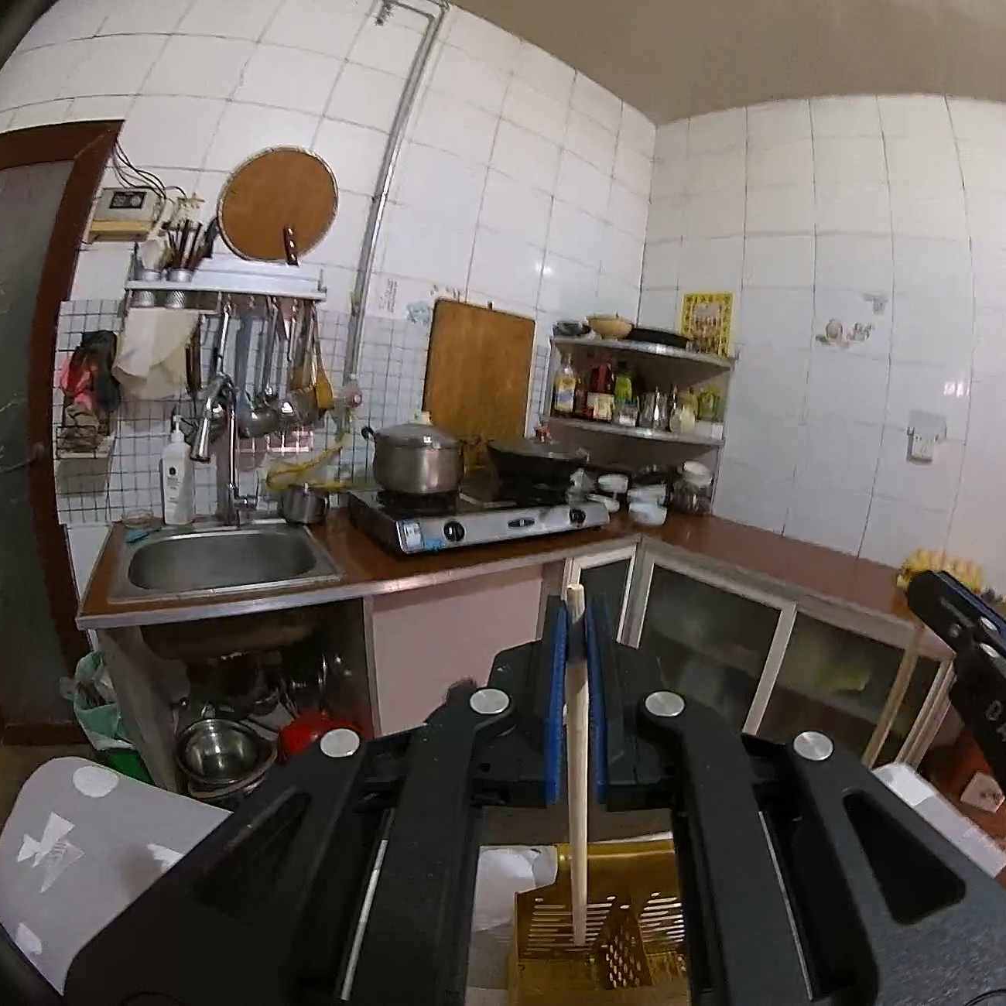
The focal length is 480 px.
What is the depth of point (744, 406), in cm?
184.5
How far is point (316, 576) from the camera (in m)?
0.861
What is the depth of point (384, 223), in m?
1.241
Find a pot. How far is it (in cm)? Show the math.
Location: (418, 459)
Edges: (408, 422), (426, 495)
Span in the image = sqrt((426 - 408)**2 + (495 - 422)**2) = 75 px
Actual span ~ 18.8 cm
Distance from the camera = focal length * actual span / span in the image = 480 * 18.8 / 75 = 120.3 cm
